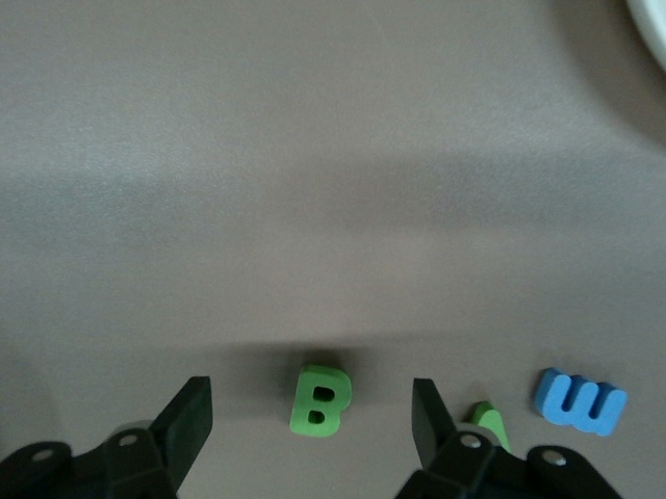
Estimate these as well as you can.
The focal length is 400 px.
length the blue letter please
39 mm
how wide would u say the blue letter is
23 mm
